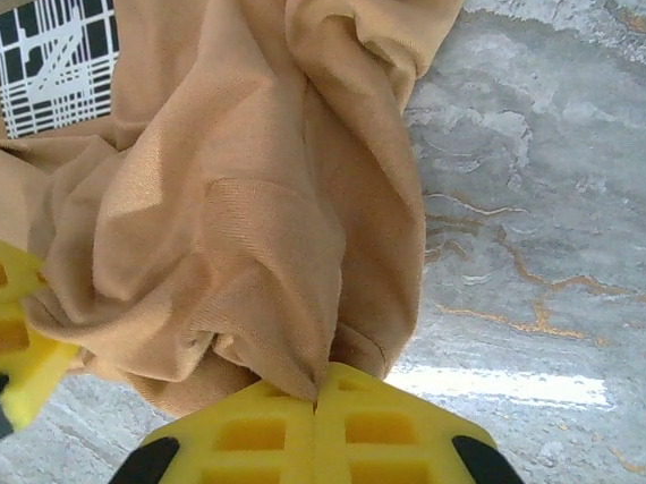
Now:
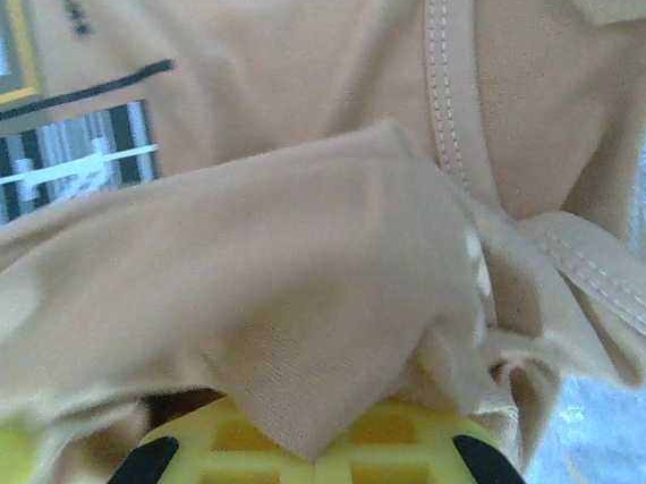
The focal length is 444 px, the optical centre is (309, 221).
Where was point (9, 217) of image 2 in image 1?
[13, 76]
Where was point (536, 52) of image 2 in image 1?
out of view
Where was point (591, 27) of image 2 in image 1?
out of view
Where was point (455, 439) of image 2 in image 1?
on the gripper
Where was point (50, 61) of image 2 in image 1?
out of view
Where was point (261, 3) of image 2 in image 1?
out of view
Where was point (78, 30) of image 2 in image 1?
out of view
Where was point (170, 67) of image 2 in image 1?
out of view
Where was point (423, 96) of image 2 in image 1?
out of view
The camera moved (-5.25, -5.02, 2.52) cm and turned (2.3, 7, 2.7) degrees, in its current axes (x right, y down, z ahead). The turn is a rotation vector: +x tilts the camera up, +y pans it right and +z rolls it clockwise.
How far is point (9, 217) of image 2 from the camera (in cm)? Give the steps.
Same point in image 1: (13, 76)
Lens distortion: small
Corrected for the turn = (13, 76) rotated by (-2.3, -7, -2.7) degrees = (-75, 99)
Parallax in y = 99 − 217 = -118 px
Pixels from centre = 99 − 221 = -122 px
Depth = (focal length × move down − pixels from centre × move ahead) / parallax = (444 × (-5.02) − (-122) × 2.52) / (-118) = (-2228.88 − (-307.44)) / (-118) = -1921.44 / (-118) = 16.3 cm
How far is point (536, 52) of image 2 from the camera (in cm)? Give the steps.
Same point in image 1: out of view, so can't triangulate
Depth by eye ≈ 11.5 cm
